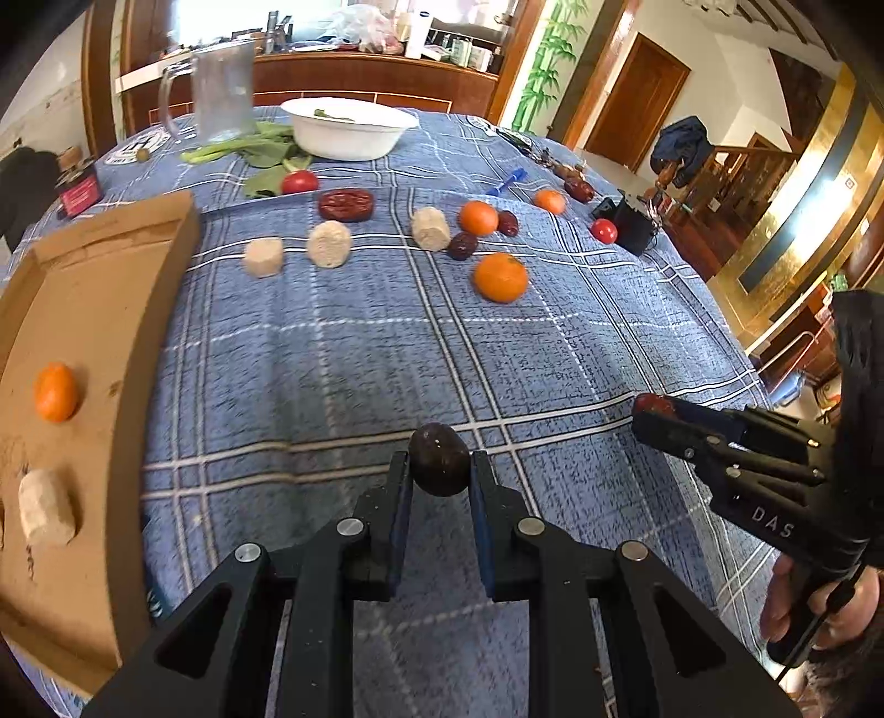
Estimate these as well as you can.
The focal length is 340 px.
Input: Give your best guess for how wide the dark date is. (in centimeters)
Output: Approximately 2.1 cm.
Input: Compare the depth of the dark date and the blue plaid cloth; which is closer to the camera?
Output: The dark date.
